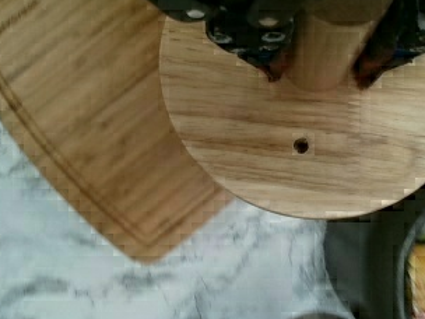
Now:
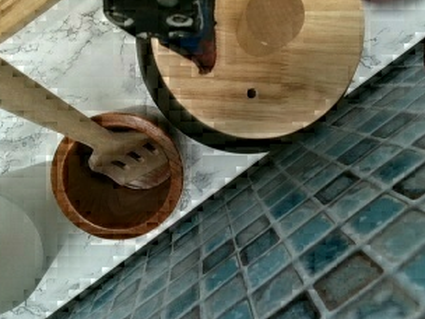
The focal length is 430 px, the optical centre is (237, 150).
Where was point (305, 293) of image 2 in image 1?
out of view
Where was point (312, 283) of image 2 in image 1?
out of view
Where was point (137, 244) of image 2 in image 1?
out of view
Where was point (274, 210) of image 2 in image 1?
out of view
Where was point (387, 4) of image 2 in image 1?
out of view
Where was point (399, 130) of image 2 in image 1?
out of view
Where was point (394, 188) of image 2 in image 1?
out of view
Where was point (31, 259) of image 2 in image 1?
out of view
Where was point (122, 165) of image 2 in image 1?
out of view
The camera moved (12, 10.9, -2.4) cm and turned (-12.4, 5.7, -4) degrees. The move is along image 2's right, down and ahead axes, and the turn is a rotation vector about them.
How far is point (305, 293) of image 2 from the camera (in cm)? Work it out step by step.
Same point in image 1: out of view, so can't triangulate
Estimated depth ≈ 21.7 cm
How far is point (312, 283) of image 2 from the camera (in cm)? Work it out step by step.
Same point in image 1: out of view, so can't triangulate
Estimated depth ≈ 22.1 cm
